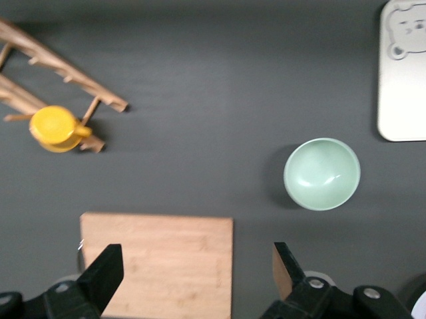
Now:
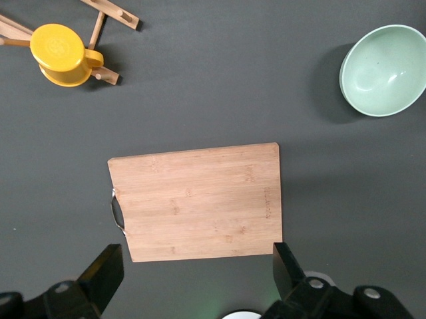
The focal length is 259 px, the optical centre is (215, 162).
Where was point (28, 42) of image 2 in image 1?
[31, 116]
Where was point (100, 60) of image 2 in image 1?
[89, 133]
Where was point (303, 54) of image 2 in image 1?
[258, 147]
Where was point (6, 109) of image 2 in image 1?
[3, 159]
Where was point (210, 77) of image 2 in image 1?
[179, 156]
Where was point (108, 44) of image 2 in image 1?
[99, 119]
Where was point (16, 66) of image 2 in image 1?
[21, 126]
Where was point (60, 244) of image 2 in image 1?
[21, 288]
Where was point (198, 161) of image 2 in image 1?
[160, 226]
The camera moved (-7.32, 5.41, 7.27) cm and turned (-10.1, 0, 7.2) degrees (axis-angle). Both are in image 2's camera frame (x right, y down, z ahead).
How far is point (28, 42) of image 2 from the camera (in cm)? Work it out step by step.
Match in image 1: (31, 116)
Lens distortion: small
Corrected for the turn = (31, 116) rotated by (10.1, 0, -7.2) degrees = (16, 92)
Shift in y = 92 - 42 = 50 px
Pixels from centre = 92 - 162 = -70 px
Depth = (focal length * move down - pixels from centre * move ahead) / shift = (259 * 5.41 - (-70) * 7.27) / 50 = (1401.19 - (-508.9)) / 50 = 1910.09 / 50 = 38.2 cm
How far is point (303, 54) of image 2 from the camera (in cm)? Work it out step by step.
Match in image 1: (258, 147)
Lens distortion: small
Corrected for the turn = (258, 147) rotated by (10.1, 0, -7.2) degrees = (254, 95)
Shift in x = 254 - 303 = -49 px
Pixels from centre = 254 - 215 = 39 px
Depth = (focal length * move right - pixels from centre * move ahead) / shift = (259 * (-7.32) - 39 * 7.27) / (-49) = (-1895.88 - 283.53) / (-49) = -2179.41 / (-49) = 44.5 cm
